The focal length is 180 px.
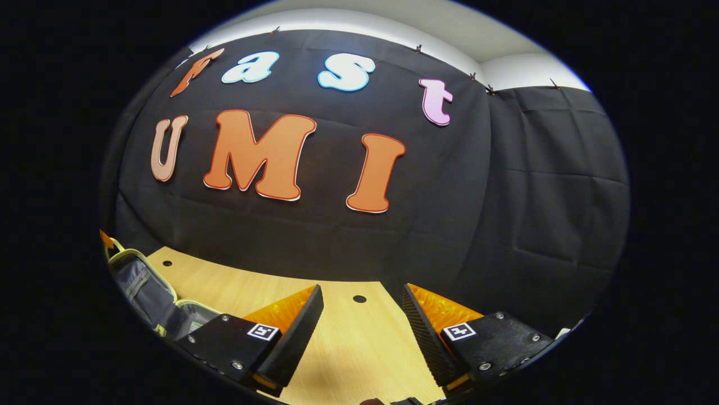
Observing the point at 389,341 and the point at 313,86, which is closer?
the point at 389,341

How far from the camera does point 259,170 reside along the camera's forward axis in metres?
0.477

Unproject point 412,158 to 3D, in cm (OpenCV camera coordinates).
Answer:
(18.5, -20.8, 62.3)

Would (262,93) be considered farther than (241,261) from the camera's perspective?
No

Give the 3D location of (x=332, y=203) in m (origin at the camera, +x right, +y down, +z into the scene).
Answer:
(-0.095, -0.016, 0.575)

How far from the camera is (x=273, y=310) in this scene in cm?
9.2

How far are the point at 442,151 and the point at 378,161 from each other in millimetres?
299

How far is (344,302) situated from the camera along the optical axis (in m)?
0.563

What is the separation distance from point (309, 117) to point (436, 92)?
0.574m

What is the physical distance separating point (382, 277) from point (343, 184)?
473mm

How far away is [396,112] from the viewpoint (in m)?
0.568

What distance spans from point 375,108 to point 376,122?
6.4 centimetres

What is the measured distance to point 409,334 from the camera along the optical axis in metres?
0.424

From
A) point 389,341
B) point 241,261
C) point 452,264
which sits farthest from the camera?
point 452,264

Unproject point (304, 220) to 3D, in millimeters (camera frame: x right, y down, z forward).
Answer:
(-187, 44, 565)

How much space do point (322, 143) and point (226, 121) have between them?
1.172 ft

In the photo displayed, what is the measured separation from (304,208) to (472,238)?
828 millimetres

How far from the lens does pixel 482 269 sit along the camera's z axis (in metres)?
0.728

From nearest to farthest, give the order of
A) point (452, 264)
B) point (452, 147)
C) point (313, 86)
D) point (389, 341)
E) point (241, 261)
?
point (389, 341) → point (313, 86) → point (241, 261) → point (452, 147) → point (452, 264)

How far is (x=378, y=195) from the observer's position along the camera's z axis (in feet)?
2.011

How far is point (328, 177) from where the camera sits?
55.1cm

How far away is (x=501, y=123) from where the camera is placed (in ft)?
2.172

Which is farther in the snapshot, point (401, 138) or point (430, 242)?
point (430, 242)
